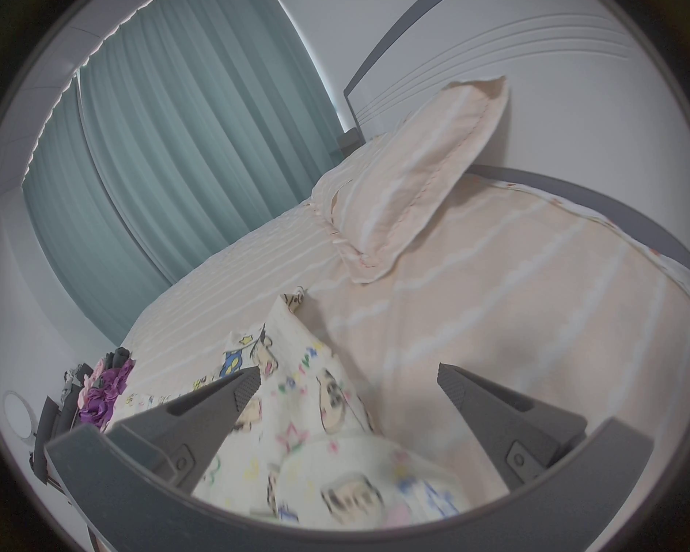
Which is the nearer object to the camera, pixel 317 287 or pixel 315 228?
pixel 317 287

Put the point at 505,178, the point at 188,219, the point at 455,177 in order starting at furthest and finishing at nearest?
the point at 188,219, the point at 505,178, the point at 455,177

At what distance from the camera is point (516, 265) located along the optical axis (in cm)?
16.6

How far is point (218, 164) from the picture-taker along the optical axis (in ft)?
3.26

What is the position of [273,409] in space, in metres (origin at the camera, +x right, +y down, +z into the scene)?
(-0.062, 0.116, 0.137)

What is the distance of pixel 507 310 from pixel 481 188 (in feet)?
1.01

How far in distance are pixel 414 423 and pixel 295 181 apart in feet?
4.67

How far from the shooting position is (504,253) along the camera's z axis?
185 mm

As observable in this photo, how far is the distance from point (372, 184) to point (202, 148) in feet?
4.43

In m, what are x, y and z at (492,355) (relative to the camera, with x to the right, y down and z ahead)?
(0.119, 0.064, 0.121)

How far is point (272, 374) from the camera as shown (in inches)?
6.30

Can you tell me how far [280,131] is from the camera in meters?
1.03

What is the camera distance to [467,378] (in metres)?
0.07

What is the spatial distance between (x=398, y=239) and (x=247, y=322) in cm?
27.6

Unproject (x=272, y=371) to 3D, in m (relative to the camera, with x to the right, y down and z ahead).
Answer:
(-0.069, 0.091, 0.161)

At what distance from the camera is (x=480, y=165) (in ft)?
1.13

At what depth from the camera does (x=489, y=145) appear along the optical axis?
288mm

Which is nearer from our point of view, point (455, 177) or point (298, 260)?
point (455, 177)

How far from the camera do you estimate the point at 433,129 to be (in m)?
0.24

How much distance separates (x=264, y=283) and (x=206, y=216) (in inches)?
47.07

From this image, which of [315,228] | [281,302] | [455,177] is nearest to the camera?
[281,302]

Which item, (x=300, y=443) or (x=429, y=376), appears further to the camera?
(x=429, y=376)

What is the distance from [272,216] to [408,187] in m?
1.23
